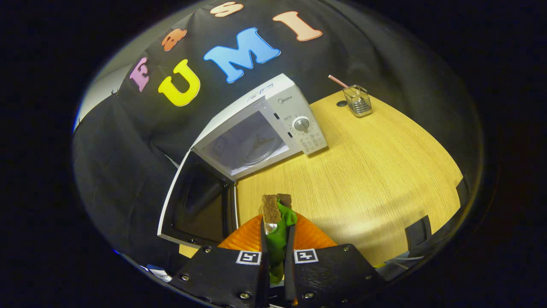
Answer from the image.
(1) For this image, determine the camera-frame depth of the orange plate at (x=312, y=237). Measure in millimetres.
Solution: About 89 millimetres
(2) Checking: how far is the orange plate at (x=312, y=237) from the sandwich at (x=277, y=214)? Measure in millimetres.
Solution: About 41 millimetres
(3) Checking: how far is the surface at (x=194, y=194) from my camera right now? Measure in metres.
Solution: About 0.314 metres
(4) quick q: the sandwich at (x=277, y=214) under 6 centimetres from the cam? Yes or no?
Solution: No
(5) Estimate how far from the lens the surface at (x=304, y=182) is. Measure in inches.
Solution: About 15.2 inches
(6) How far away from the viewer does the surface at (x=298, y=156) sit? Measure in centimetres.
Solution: About 45.8 centimetres
